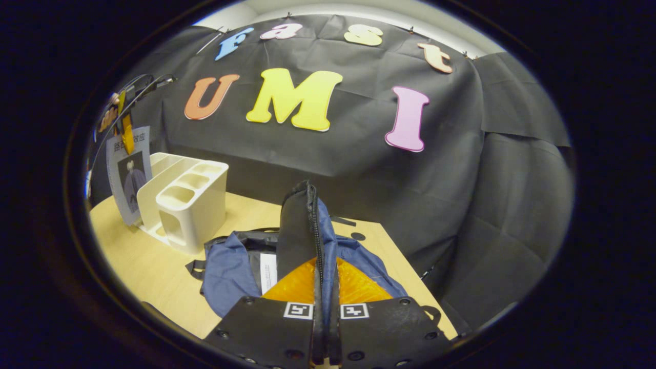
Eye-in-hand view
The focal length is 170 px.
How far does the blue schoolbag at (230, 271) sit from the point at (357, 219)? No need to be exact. It's about 57 cm.
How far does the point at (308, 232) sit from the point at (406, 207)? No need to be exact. It's about 61 cm.
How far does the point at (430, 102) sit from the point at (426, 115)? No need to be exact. It's about 8 cm.
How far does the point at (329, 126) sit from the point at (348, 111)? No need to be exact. It's about 10 cm.
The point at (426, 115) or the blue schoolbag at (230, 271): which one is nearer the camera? The blue schoolbag at (230, 271).
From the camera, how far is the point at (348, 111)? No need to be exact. Somewhere near 54 cm.
